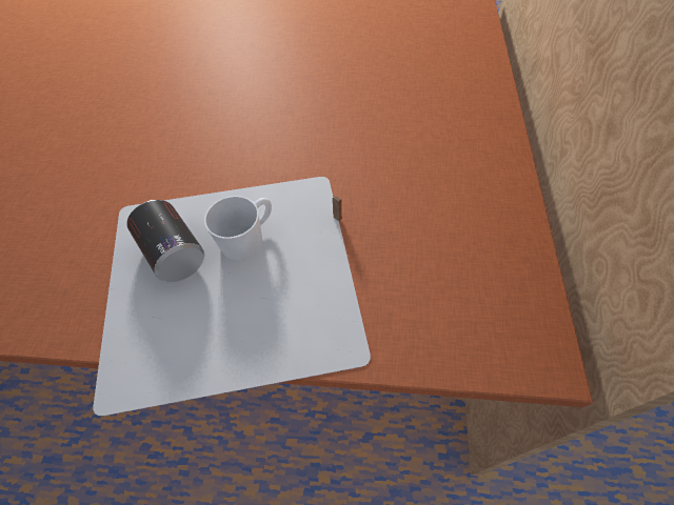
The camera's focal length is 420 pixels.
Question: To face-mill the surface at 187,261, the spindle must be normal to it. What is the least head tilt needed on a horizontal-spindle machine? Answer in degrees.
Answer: 0 degrees

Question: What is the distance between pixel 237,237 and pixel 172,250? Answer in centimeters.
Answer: 8.9 centimeters

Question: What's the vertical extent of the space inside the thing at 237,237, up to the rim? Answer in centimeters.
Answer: 6.6 centimeters

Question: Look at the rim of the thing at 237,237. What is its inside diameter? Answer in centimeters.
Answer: 7.4 centimeters

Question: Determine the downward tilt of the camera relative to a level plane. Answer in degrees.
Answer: 57 degrees

